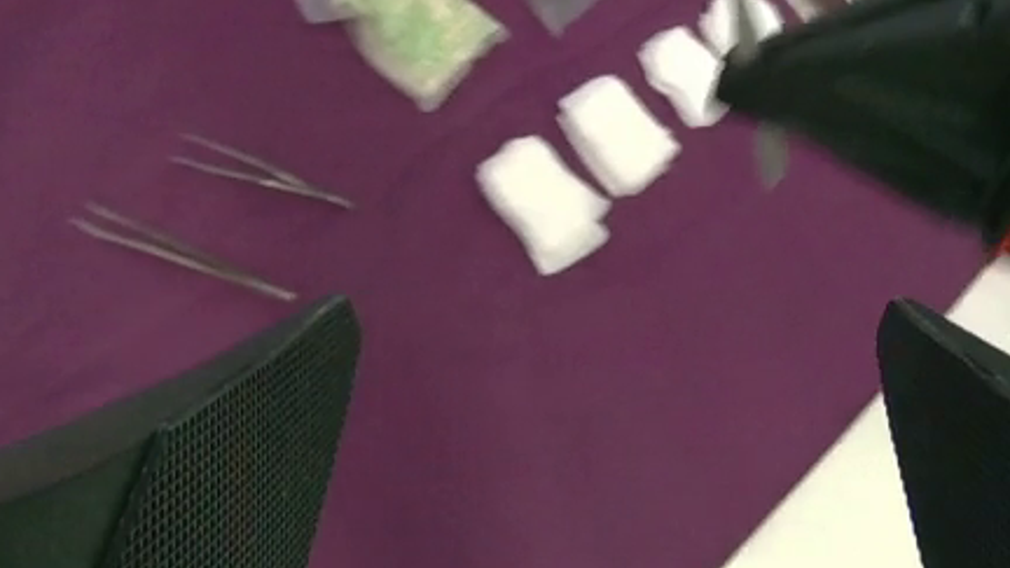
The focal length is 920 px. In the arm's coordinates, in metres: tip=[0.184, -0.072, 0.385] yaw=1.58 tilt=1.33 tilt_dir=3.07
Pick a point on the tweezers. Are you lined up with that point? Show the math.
Tweezers: at (143, 239)
Going straight down, the gripper lands at: (395, 534)
Error right in the image ≈ -0.150 m
Error up in the image ≈ 0.143 m
Image right, in the arm's axes = (cos(yaw), sin(yaw)) = (cos(1.58), sin(1.58)) = (-0.009, 1.000)
Image up, in the arm's axes = (-sin(yaw), cos(yaw)) = (-1.000, -0.009)
Move = error right × image right + error up × image up = -0.150 × (-0.009, 1.000) + 0.143 × (-1.000, -0.009) = (-0.142, -0.151) m
Target = tip + move = (0.184, -0.072) + (-0.142, -0.151) = (0.042, -0.223) m
Distance to move = √((-0.142)² + (-0.151)²) = 0.207 m
Lined up (within 0.02 m)? 0.207 ≥ 0.02, so no
